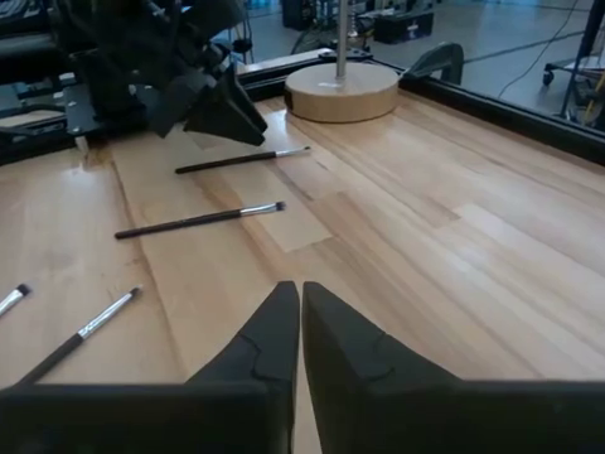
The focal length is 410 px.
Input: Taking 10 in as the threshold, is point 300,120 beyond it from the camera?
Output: yes
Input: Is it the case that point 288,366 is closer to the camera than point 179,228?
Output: yes
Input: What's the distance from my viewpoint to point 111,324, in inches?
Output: 9.7 in
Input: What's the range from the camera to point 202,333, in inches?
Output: 9.5 in
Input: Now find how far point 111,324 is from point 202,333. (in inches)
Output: 2.4 in
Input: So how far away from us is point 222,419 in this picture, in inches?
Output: 1.4 in
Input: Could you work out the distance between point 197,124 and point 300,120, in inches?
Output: 6.0 in
